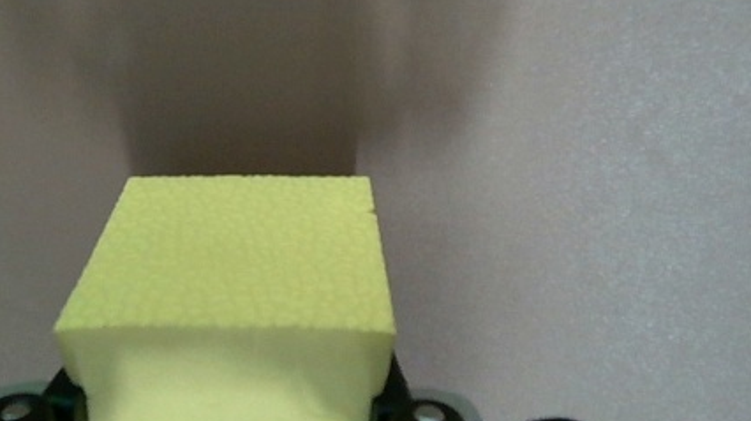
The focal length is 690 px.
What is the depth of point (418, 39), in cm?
17.5
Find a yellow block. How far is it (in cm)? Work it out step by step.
Position in the image: (226, 328)
Edges: (62, 353), (390, 353)
Span in the image = 390 - 62 = 328 px
Physical span ≈ 5.7 cm
Depth = focal length * physical span / span in the image = 690 * 5.7 / 328 = 12.0 cm
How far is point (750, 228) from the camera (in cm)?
16.8
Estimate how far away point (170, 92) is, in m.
0.200
